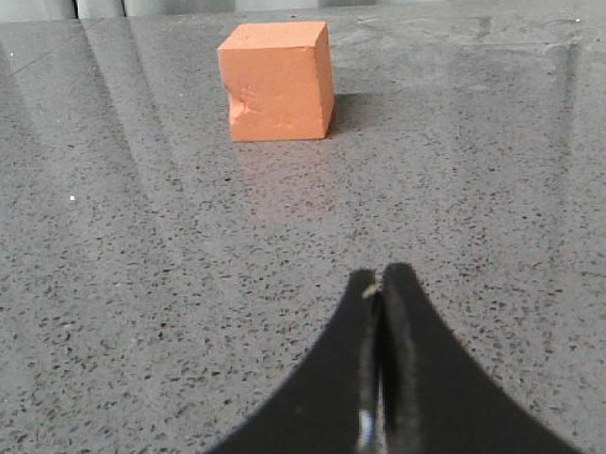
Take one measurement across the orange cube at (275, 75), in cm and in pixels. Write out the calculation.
True span ≈ 7.7 cm
Edges: (274, 24), (278, 138)
Apparent span = √((278 - 274)² + (138 - 24)²) = 114 px
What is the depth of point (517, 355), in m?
0.214
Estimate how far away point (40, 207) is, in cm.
32.6
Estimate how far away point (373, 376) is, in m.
0.078
